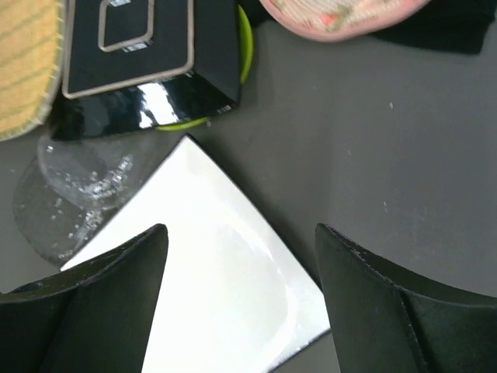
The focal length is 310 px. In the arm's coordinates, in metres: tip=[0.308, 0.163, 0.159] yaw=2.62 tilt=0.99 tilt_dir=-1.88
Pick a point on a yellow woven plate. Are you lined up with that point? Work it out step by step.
Yellow woven plate: at (32, 23)
Where the gripper would land if lowered straight down: (288, 223)
Offset right in the image ≈ -0.287 m
Offset up in the image ≈ 0.225 m
Image right, in the arm's axes = (cos(yaw), sin(yaw)) = (cos(2.62), sin(2.62)) = (-0.867, 0.498)
Image up, in the arm's axes = (-sin(yaw), cos(yaw)) = (-0.498, -0.867)
Move = offset right * image right + offset up * image up = -0.287 * (-0.867, 0.498) + 0.225 * (-0.498, -0.867) = (0.137, -0.338) m
Goal = tip + move = (0.308, 0.163) + (0.137, -0.338) = (0.445, -0.175) m
Distance to move = sqrt(0.137^2 + (-0.338)^2) = 0.365 m
Lined up (within 0.02 m)? 0.365 >= 0.02, so no
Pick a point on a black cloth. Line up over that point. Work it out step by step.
Black cloth: at (447, 25)
Where the gripper would land if lowered straight down: (288, 223)
Offset right in the image ≈ 0.129 m
Offset up in the image ≈ 0.153 m
Image right, in the arm's axes = (cos(yaw), sin(yaw)) = (cos(2.62), sin(2.62)) = (-0.867, 0.498)
Image up, in the arm's axes = (-sin(yaw), cos(yaw)) = (-0.498, -0.867)
Move = offset right * image right + offset up * image up = 0.129 * (-0.867, 0.498) + 0.153 * (-0.498, -0.867) = (-0.188, -0.068) m
Goal = tip + move = (0.308, 0.163) + (-0.188, -0.068) = (0.120, 0.095) m
Distance to move = sqrt((-0.188)^2 + (-0.068)^2) = 0.200 m
Lined up already (within 0.02 m)? 0.200 >= 0.02, so no
